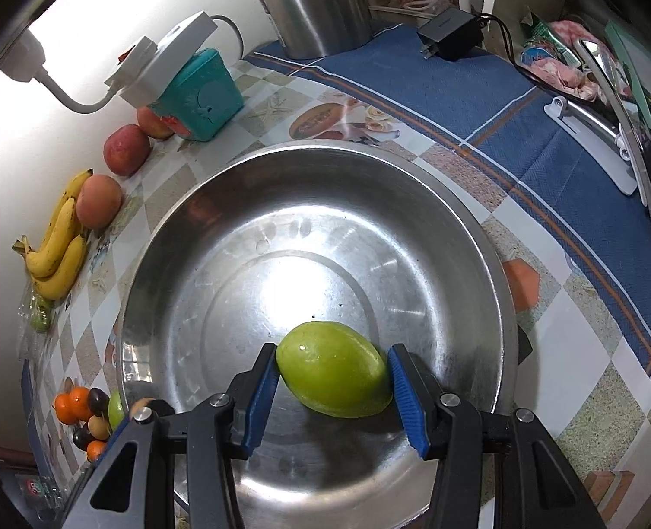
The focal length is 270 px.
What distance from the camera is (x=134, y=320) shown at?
0.15m

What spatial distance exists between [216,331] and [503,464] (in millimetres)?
166

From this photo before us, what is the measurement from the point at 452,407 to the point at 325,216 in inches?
4.98

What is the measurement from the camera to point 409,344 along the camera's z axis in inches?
4.79

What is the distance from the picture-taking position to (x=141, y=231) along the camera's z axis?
0.22 m

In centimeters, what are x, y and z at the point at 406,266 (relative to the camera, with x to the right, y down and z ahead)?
(4.3, 0.1, 13.6)

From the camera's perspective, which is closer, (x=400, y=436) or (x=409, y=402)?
(x=409, y=402)

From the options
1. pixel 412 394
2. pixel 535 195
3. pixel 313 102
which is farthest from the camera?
pixel 313 102

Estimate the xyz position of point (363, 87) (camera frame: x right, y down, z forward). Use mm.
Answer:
(35, -167, 207)

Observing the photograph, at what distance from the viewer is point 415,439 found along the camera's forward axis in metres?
0.07

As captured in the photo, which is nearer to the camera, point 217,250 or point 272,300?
point 272,300

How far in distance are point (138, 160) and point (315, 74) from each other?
10.12 inches

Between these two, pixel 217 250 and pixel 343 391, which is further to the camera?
pixel 217 250

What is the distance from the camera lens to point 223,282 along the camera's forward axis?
0.17 m

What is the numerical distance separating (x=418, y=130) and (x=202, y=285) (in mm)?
192

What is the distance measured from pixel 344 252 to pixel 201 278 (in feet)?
0.34

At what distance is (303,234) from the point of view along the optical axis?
16.3 centimetres

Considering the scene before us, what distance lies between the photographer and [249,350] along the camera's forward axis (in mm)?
146

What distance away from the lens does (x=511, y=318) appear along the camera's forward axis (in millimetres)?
84

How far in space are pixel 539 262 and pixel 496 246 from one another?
1.15 inches

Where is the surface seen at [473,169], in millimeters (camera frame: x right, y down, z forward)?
(95, -63, 144)

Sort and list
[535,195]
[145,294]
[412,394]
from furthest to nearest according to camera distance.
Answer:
[145,294]
[535,195]
[412,394]

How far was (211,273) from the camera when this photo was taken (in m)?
0.17
